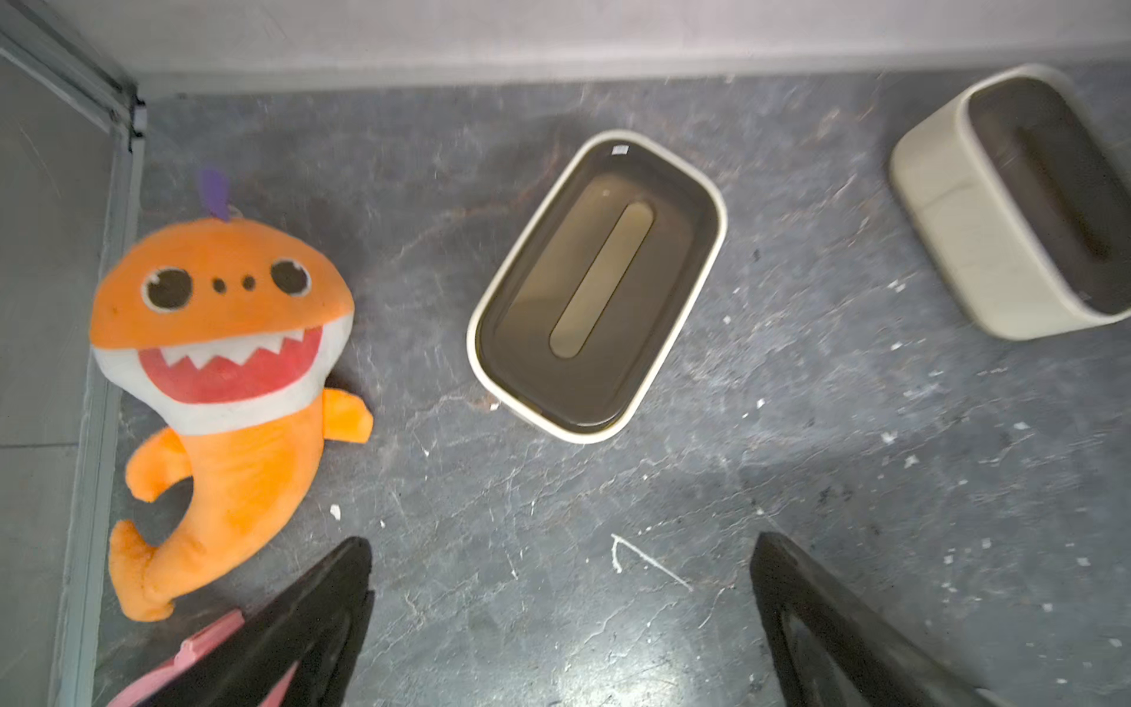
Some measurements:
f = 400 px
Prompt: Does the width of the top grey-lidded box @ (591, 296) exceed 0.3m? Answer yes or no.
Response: No.

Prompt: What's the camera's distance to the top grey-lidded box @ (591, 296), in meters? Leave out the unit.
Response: 0.261

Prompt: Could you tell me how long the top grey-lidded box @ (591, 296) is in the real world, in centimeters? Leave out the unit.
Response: 19.8

